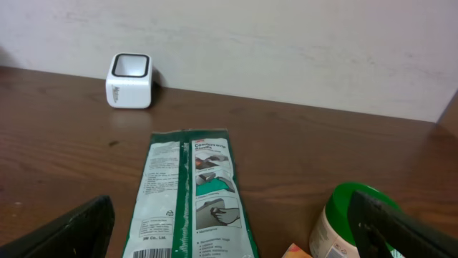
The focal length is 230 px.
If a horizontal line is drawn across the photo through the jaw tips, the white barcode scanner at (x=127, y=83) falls above it.
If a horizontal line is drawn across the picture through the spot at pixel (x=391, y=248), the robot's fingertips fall above it.
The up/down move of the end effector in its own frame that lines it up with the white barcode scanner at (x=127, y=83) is 43 mm down.
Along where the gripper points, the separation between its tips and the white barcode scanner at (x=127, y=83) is 394 mm.
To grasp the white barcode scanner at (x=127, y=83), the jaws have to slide left.
